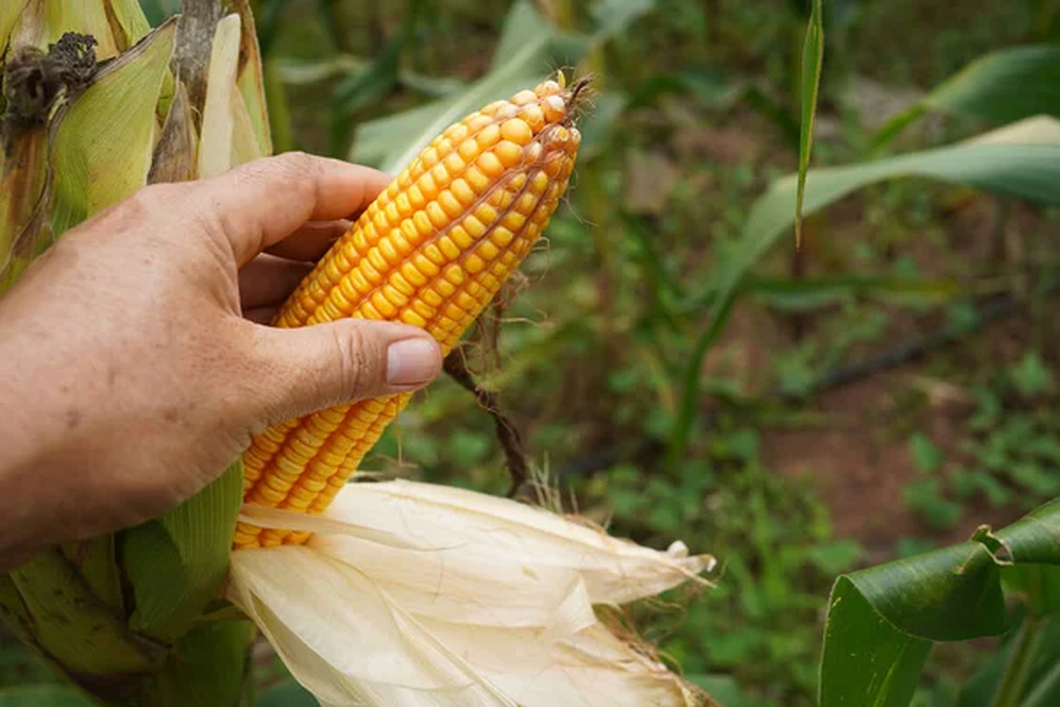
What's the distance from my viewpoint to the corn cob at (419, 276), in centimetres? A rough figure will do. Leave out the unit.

48

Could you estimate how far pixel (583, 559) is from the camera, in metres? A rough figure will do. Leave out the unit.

0.57

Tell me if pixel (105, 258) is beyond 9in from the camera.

yes

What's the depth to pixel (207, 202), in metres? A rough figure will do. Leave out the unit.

0.46

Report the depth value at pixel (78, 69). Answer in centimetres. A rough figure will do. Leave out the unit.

44

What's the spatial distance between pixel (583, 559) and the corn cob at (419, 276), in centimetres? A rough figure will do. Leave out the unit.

15

